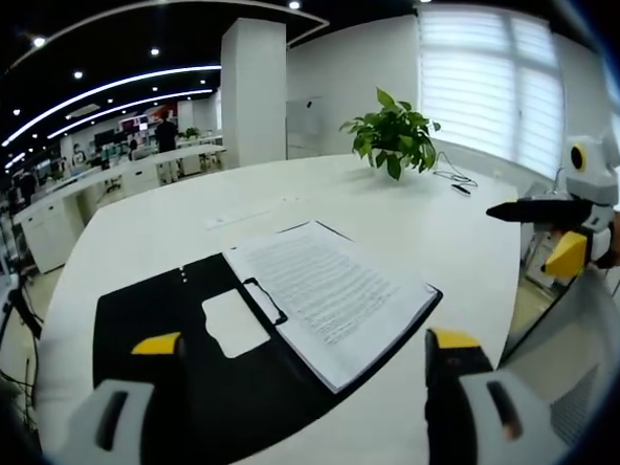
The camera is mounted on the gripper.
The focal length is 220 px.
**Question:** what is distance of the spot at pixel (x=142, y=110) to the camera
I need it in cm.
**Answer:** approximately 456.2 centimetres

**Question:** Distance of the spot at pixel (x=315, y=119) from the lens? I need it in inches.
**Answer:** approximately 119.4 inches

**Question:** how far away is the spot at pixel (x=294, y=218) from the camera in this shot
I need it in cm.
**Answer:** approximately 51.8 centimetres

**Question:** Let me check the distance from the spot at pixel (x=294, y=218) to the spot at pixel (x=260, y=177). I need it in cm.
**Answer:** approximately 42.7 centimetres

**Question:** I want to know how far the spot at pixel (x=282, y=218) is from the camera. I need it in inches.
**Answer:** approximately 20.4 inches

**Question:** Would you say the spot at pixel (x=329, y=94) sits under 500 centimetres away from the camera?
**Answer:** yes

